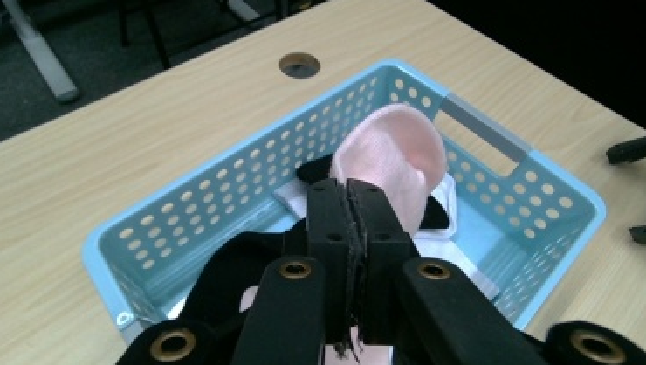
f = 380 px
Along the camera's viewing axis, pixel (41,32) is one thousand four hundred fifteen millimetres out.
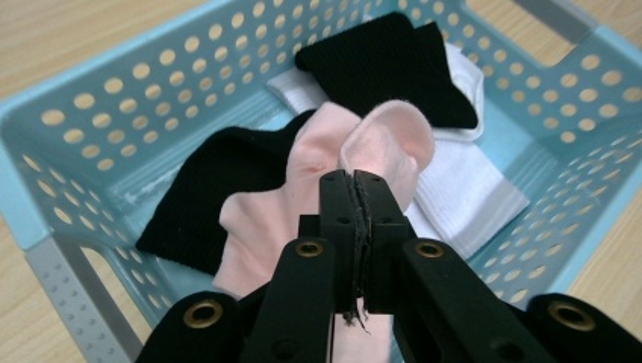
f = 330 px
Along the camera's viewing axis, the black sock @ (218,182) is two hundred nine millimetres out.
